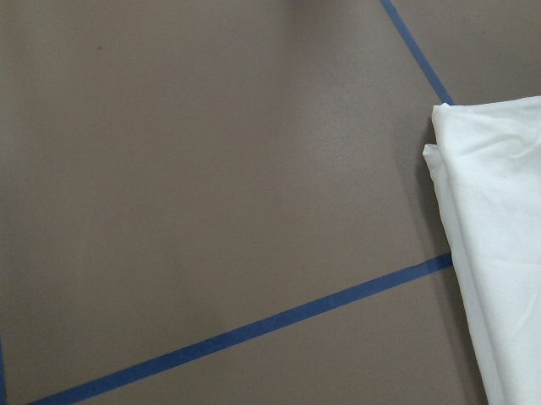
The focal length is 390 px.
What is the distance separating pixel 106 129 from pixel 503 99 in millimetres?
347

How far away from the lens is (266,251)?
0.972 feet

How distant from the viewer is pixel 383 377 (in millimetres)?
266

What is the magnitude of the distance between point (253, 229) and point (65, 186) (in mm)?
156

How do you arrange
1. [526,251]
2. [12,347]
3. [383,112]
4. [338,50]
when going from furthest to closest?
1. [338,50]
2. [383,112]
3. [526,251]
4. [12,347]

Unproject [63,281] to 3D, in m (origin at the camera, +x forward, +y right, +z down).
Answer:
(0.288, -0.152, 0.056)

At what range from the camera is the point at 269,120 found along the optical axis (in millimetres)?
338

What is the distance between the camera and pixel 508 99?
0.347m

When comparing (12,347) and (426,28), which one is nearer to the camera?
(12,347)

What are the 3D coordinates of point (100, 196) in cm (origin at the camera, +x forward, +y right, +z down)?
(31.2, -13.6, -0.7)

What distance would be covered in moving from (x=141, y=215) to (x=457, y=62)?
311 millimetres

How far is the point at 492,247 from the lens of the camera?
11.61 inches

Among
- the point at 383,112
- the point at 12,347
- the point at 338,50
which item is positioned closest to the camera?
the point at 12,347

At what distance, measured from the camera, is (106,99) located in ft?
1.133

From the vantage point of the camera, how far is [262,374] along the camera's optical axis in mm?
266

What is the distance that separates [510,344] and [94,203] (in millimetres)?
322

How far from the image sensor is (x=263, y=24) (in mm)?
376

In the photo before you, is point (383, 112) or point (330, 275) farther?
point (383, 112)

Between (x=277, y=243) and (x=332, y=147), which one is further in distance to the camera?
(x=332, y=147)

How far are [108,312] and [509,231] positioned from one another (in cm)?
30.4

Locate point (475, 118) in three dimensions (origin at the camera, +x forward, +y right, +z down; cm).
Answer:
(33.9, 17.7, -7.5)

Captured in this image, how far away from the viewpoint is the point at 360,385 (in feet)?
0.865

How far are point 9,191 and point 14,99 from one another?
88mm
